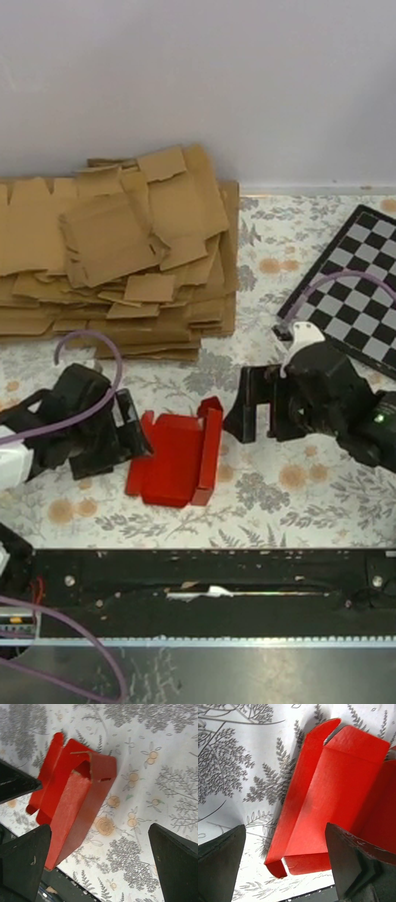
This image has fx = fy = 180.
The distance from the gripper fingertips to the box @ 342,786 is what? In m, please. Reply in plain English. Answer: Distance is 0.072 m.
